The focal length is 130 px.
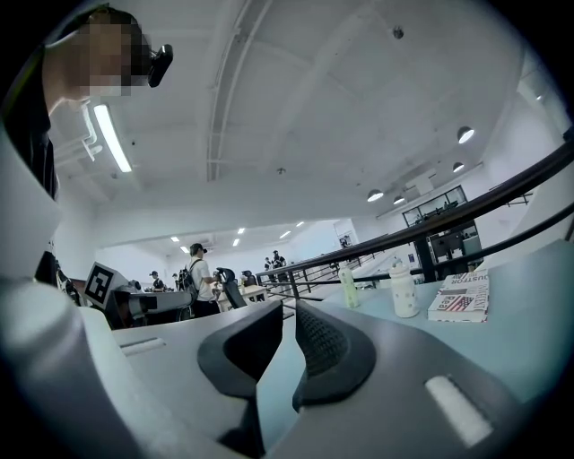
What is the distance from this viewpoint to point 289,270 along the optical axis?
1.706m

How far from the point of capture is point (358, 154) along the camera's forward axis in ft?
11.608

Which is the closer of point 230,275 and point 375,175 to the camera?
point 230,275

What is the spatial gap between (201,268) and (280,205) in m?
2.762

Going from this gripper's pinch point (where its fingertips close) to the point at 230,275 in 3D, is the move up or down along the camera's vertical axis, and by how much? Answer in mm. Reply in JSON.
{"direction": "down", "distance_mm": 368}

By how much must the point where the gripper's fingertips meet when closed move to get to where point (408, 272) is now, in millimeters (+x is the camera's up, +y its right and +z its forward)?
(-72, 389, 227)

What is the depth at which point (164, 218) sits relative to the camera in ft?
7.912

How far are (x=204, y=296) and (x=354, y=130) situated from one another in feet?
14.994

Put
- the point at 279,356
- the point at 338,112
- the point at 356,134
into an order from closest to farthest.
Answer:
the point at 279,356, the point at 338,112, the point at 356,134

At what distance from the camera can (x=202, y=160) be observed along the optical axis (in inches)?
94.64

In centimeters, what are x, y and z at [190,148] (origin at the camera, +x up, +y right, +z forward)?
(168.1, -191.1, 208.0)

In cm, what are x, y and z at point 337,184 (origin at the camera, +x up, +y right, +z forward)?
(190.1, 194.8, 489.6)

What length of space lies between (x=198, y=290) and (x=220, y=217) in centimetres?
193.0

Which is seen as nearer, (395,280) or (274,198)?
(395,280)

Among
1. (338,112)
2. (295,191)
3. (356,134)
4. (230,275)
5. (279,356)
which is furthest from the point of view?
(295,191)

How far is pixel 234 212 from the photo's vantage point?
324.6 centimetres

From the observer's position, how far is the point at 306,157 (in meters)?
3.411

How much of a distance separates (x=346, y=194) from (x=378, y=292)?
5.512 metres

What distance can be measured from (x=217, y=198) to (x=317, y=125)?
9.499ft

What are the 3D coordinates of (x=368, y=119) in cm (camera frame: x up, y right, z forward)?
(274.0, 194.6, 240.1)

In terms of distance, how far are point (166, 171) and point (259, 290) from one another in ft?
10.741

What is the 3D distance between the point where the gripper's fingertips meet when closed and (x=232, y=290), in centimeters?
123.5

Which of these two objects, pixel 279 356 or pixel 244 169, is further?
pixel 244 169

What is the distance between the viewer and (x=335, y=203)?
496.7 centimetres

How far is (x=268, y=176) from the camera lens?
3.774 meters

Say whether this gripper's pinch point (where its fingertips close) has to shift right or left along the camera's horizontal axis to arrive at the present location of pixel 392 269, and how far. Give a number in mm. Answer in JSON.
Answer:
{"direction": "right", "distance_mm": 345}

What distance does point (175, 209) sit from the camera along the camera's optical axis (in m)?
2.557
